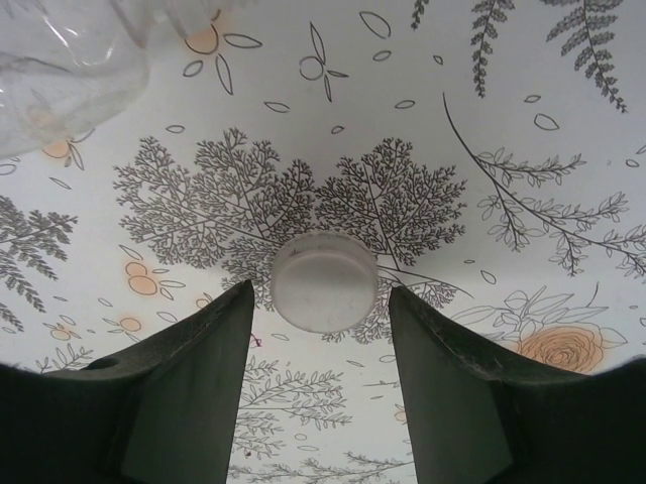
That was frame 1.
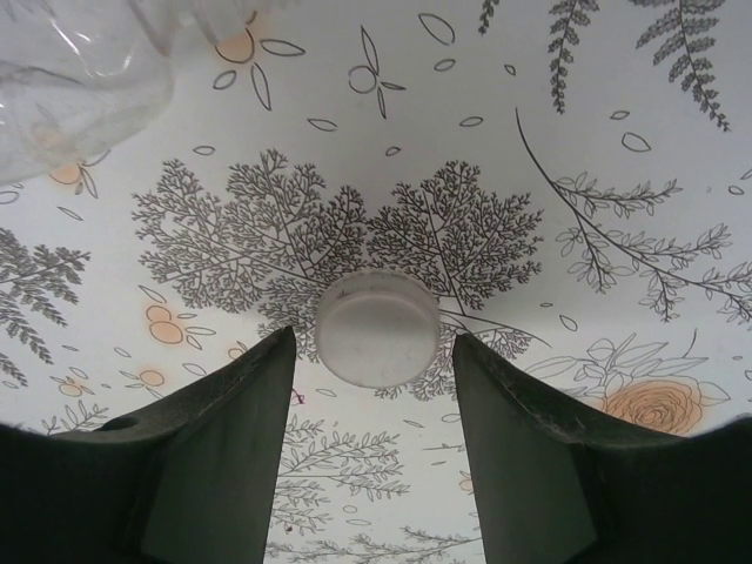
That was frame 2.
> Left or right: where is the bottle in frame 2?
left
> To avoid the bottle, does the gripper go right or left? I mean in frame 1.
right
